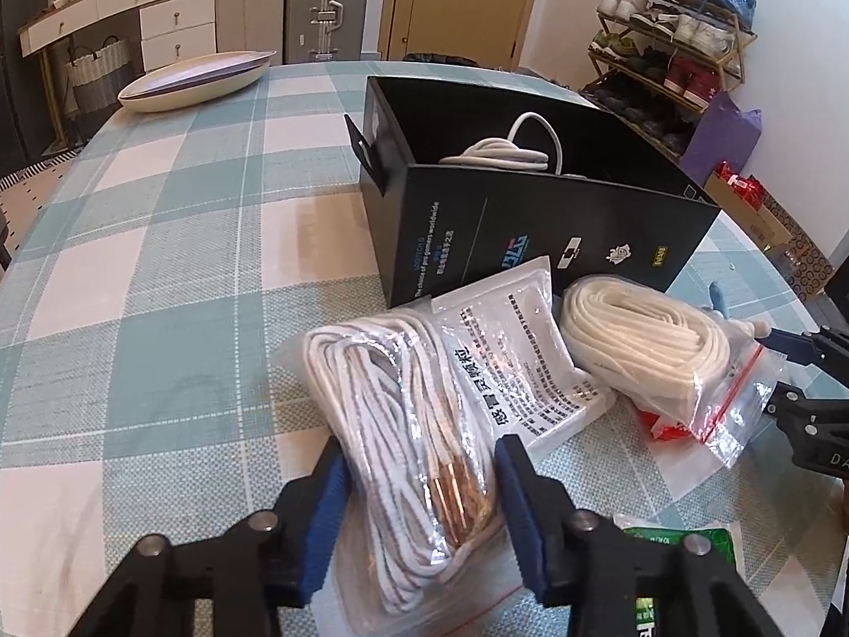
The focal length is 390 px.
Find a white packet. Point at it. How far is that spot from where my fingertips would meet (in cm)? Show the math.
Where the fingertips would meet: pixel (425, 446), depth ≈ 13.1 cm
White packet: pixel (518, 372), depth ≈ 15.5 cm
Forward = object depth − fingertip depth = 15.5 − 13.1 = 2.4 cm
Right of the fingertips ≈ 3.7 cm
Down from the fingertips ≈ -2.3 cm
Total distance = √(forward² + right² + down²) = √(2.4² + 3.7² + (-2.3)²) = 5.0 cm
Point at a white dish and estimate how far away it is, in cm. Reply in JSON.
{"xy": [194, 81], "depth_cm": 27.7}
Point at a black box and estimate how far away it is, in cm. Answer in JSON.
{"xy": [447, 225], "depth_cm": 14.0}
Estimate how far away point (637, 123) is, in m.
1.241
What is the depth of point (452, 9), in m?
1.687
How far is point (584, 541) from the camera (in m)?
0.069
